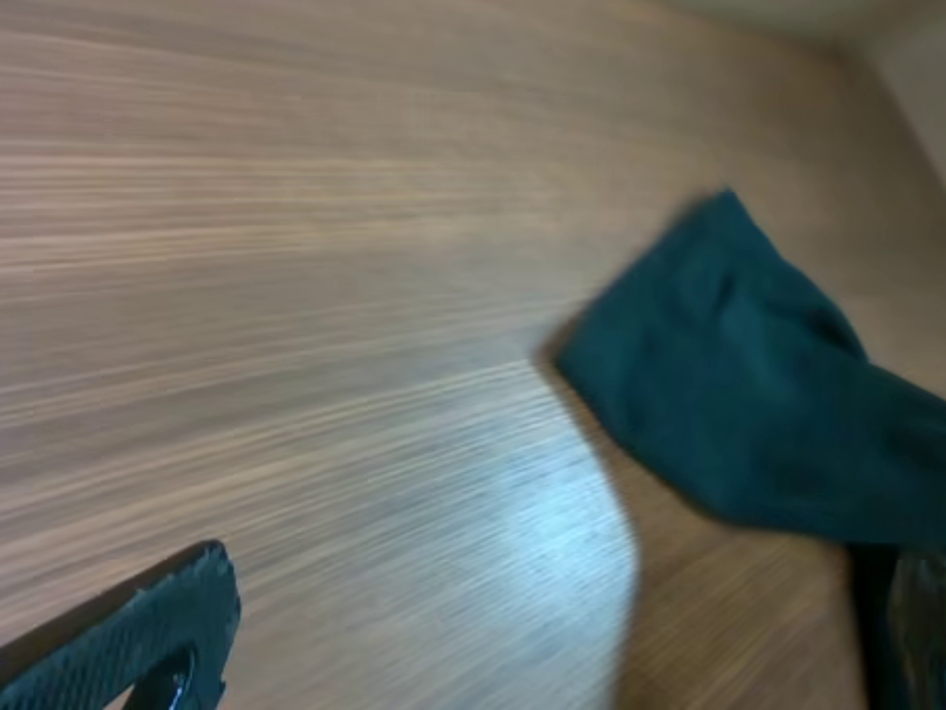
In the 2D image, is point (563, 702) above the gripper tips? no
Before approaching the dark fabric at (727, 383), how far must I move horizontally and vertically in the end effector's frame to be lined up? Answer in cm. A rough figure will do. 8 right / 10 down
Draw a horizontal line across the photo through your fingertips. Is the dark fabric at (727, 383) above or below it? above
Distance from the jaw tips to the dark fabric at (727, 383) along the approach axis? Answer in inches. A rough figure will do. 9
